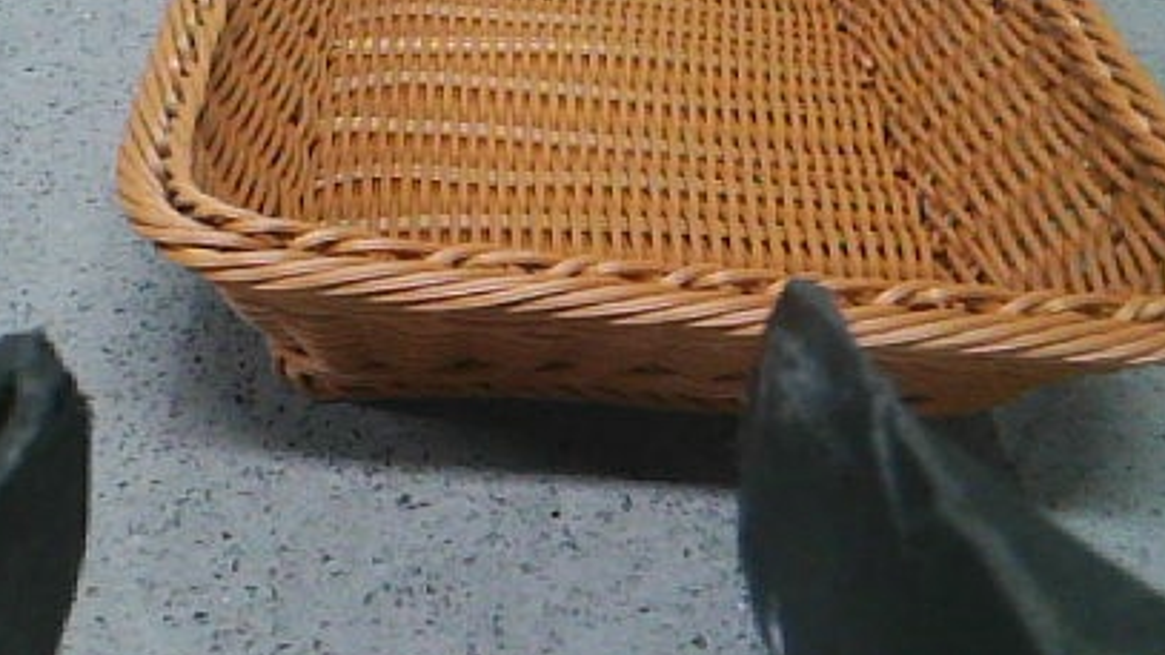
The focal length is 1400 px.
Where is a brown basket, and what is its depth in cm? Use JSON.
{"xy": [593, 21], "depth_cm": 46.0}
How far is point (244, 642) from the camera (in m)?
0.276
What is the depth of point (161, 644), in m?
0.273
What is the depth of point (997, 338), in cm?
27.1
